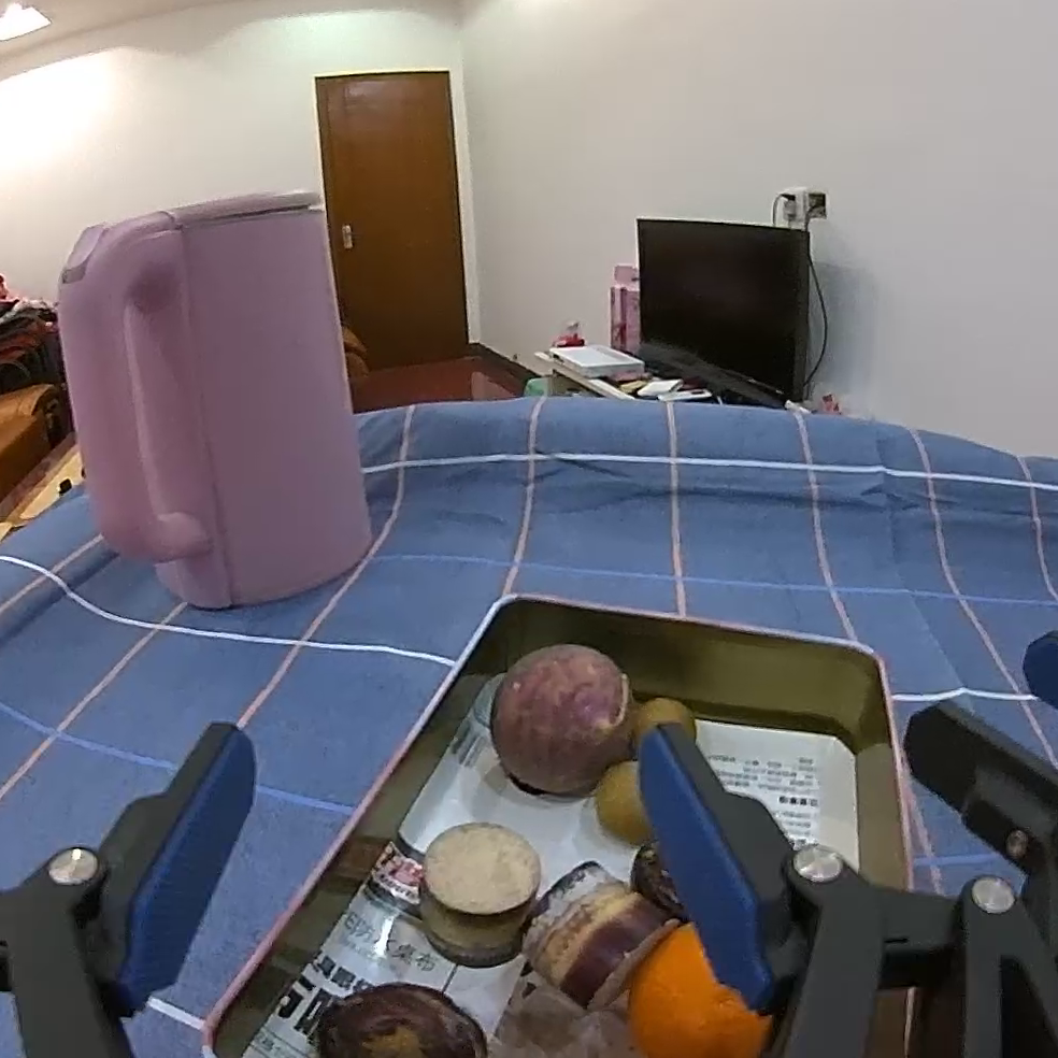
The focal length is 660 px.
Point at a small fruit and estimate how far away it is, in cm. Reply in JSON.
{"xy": [691, 1024], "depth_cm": 11.4}
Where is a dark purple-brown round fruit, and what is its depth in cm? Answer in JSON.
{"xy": [560, 709], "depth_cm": 20.0}
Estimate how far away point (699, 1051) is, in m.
0.11
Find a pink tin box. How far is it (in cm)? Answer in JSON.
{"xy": [794, 713], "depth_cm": 22.6}
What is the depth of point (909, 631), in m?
0.28
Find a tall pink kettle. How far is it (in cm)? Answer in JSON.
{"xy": [202, 334], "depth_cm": 28.2}
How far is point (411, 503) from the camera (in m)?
0.43
